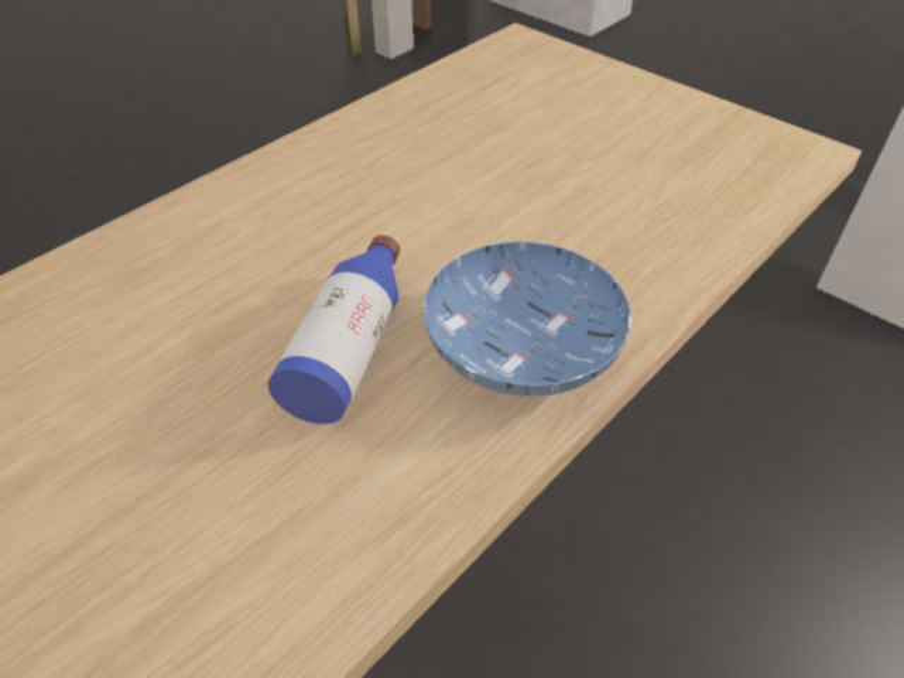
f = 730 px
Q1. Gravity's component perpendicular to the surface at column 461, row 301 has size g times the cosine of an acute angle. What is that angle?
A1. 33°

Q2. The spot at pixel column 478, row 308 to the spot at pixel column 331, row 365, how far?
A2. 0.173 m

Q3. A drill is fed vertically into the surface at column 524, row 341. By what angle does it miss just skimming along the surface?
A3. 90°

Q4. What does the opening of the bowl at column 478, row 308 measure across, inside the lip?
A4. 0.175 m

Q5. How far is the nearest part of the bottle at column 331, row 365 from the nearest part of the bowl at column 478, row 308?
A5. 0.030 m

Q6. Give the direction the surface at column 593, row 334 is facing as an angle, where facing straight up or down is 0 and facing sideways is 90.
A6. 28°

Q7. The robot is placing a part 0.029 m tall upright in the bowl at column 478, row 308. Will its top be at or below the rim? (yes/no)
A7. yes

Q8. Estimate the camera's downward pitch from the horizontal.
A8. 46°

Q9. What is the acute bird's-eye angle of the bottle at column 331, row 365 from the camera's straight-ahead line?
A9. 15°

